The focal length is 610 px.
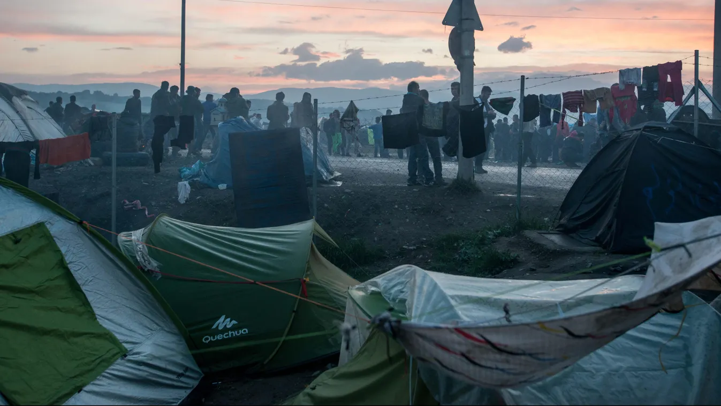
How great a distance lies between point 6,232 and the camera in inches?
205

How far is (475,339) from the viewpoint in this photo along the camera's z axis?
3053 mm

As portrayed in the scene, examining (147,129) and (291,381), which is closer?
(291,381)

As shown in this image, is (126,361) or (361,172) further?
(361,172)

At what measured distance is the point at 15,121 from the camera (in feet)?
40.4

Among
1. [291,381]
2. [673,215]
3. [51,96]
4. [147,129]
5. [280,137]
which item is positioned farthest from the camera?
[51,96]

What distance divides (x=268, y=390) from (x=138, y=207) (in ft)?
21.1

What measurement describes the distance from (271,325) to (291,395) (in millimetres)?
1068

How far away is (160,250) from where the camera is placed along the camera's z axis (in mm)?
6445

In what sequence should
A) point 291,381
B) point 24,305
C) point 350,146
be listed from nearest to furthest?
point 24,305, point 291,381, point 350,146

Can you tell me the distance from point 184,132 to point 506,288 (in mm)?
8781

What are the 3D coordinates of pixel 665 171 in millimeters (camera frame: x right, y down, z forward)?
(3856, -396, 7711)

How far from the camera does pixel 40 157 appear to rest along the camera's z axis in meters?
10.7

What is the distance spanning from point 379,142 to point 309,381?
55.9ft

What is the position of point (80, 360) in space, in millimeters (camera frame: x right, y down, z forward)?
(-2158, 1215, 4695)

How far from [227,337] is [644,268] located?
4.76 meters

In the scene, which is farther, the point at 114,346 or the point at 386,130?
the point at 386,130

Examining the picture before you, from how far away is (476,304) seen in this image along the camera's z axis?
13.8ft

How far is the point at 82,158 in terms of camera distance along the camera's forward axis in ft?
35.1

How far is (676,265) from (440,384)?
152 centimetres

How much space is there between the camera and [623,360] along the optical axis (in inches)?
155

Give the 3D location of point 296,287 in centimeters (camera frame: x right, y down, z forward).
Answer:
(-66, 88, 629)

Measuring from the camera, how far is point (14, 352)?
4520 millimetres
